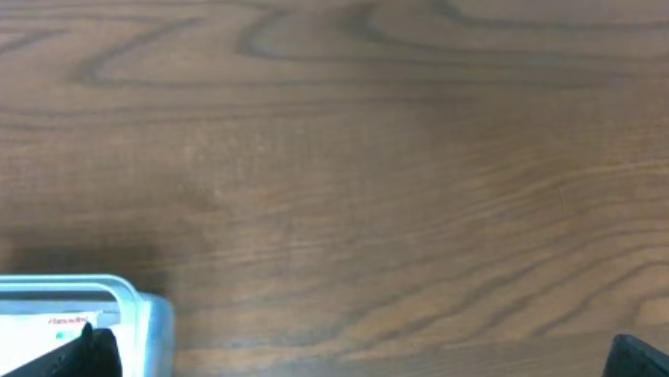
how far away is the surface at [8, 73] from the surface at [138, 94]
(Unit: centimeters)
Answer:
Around 11.1 cm, point to point.
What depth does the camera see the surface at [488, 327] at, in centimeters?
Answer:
Roughly 35.5 cm from the viewpoint.
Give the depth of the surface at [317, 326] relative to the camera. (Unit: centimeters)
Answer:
Close to 36.0 cm.
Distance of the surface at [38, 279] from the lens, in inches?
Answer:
Estimated at 13.7 in.
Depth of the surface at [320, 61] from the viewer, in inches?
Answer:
It's about 16.1 in away.
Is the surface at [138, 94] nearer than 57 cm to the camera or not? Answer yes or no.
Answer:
Yes
